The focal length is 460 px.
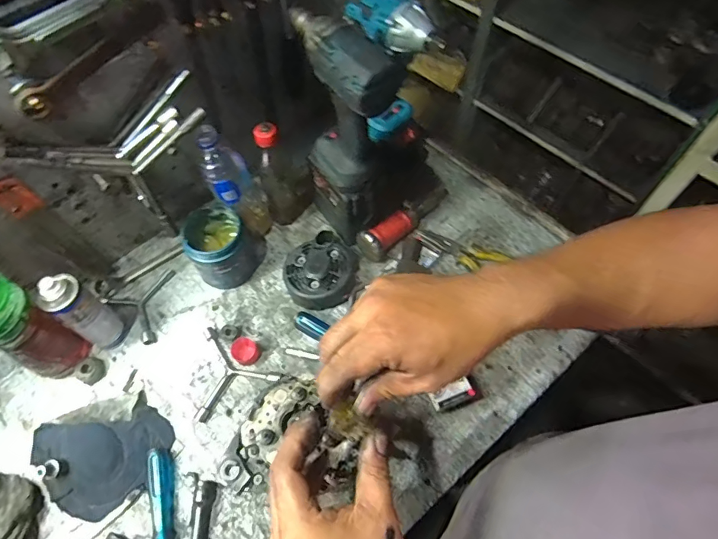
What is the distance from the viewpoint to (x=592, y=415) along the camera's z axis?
147.0 centimetres

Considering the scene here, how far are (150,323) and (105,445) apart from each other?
0.590ft

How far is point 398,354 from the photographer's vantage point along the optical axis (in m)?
0.316

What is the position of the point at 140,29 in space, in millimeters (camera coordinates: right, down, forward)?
(-248, -271, 502)

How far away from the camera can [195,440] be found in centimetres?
60.0

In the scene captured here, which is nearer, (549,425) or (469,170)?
(469,170)

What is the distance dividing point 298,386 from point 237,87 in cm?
44.5

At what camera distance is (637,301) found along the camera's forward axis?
359 millimetres

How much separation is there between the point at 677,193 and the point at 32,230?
1.192m

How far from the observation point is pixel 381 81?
0.458 meters

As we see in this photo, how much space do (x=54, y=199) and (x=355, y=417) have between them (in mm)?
502

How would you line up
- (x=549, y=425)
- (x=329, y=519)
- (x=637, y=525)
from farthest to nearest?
(x=549, y=425), (x=329, y=519), (x=637, y=525)

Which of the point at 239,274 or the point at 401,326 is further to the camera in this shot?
the point at 239,274

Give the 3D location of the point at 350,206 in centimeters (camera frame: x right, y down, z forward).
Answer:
(-1.3, -8.9, 65.6)

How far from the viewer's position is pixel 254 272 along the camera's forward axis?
71.5 cm

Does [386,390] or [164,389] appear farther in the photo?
[164,389]

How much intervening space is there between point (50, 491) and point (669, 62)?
161.6 cm

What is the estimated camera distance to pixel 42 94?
48.0 cm

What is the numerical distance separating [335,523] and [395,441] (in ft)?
0.971

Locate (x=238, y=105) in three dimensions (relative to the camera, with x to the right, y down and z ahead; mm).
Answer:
(-182, -245, 676)

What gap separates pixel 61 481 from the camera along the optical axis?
0.564 metres

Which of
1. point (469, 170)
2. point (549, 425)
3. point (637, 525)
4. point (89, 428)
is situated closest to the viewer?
point (637, 525)

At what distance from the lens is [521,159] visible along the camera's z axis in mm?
1771
